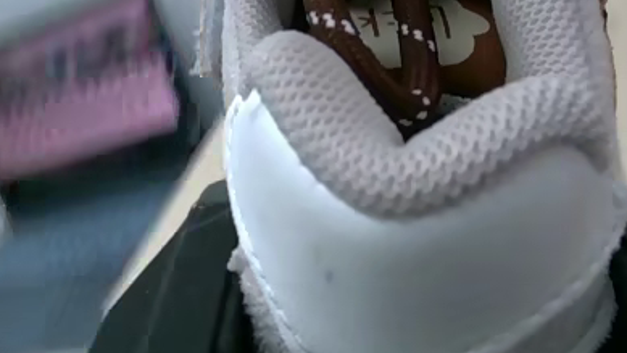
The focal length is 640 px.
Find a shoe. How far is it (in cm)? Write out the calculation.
Pixel: (403, 29)
Endpoints: (226, 135), (613, 102)
Size in the image = √((613 − 226)² + (135 − 102)²) = 388 px
True size ≈ 3.8 cm
Depth = focal length × true size / size in the image = 640 × 3.8 / 388 = 6.3 cm
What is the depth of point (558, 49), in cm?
6.1
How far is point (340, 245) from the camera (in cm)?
5.6
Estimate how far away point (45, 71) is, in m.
0.750
